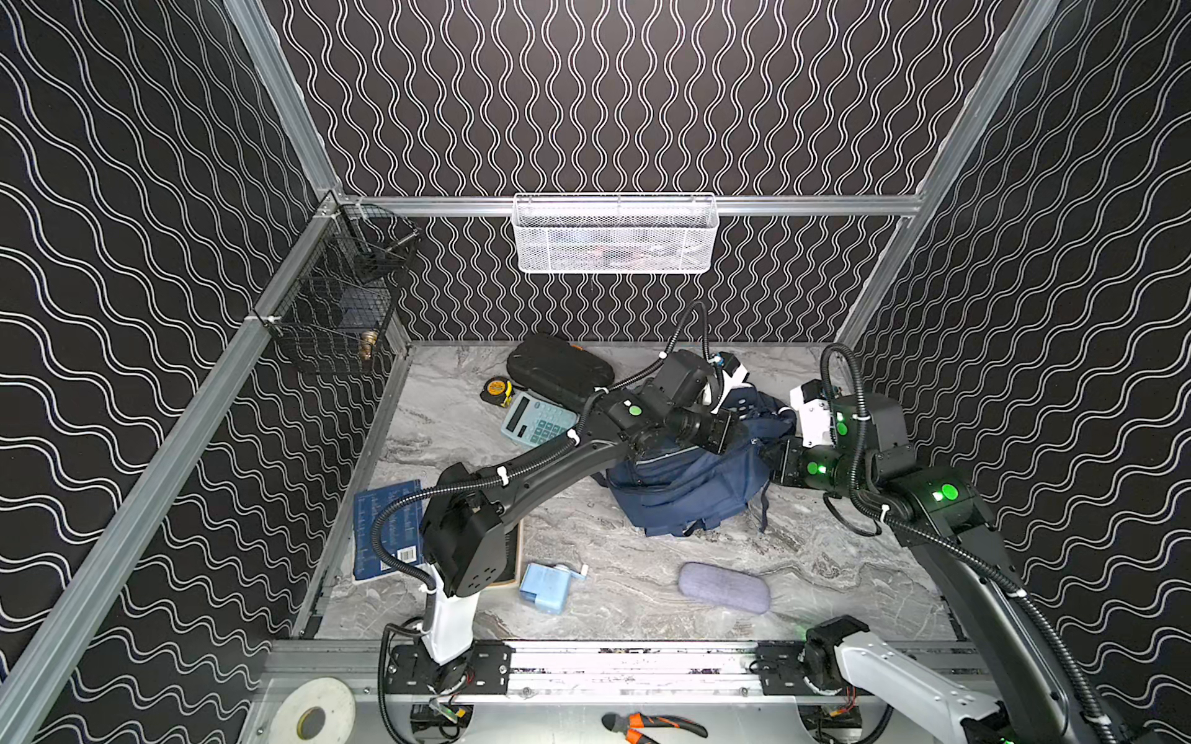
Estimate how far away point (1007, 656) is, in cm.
40.5
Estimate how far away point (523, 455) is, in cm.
52.6
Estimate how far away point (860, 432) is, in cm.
49.6
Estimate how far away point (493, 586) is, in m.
0.829
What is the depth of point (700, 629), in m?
0.800
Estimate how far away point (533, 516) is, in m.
0.928
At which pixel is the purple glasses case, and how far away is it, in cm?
(740, 590), 81.0 cm
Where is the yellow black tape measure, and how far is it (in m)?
(499, 390), 1.090 m
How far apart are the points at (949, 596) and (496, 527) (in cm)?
47.8
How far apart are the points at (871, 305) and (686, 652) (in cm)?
90.1
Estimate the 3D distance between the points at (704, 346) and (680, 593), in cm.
45.1
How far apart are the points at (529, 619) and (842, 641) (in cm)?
49.4
